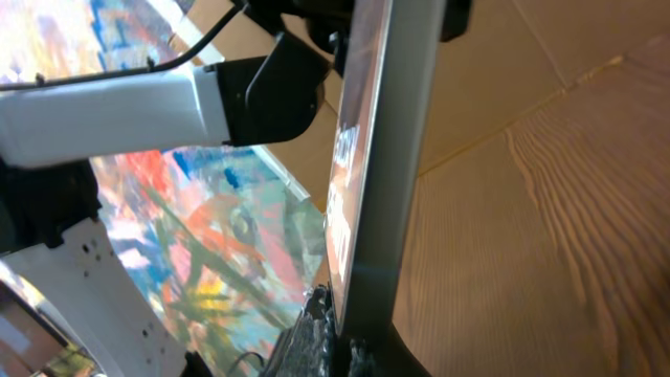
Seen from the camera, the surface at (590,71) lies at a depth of 59.5 cm.
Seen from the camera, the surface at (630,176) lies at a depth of 36.8 cm.
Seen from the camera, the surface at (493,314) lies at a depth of 35.1 cm.
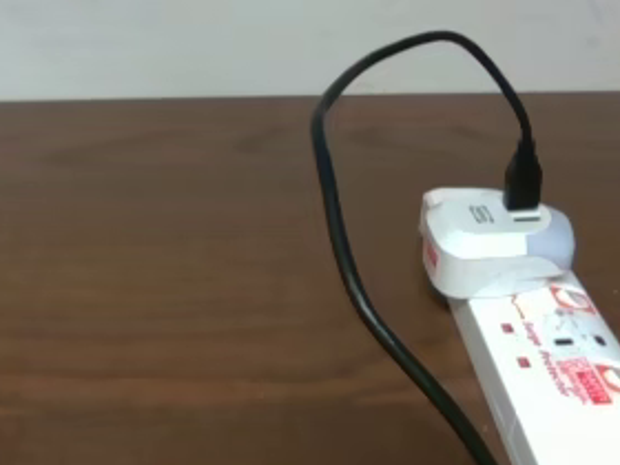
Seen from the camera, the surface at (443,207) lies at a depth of 35.6 cm.
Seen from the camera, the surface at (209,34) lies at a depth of 58.7 cm.
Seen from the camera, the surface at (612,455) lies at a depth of 27.5 cm.
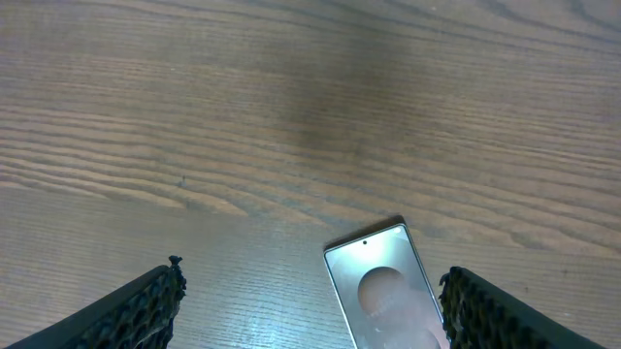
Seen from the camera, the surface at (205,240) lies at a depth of 29.0 cm.
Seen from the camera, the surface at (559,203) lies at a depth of 28.6 cm.
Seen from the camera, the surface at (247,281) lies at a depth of 28.4 cm.
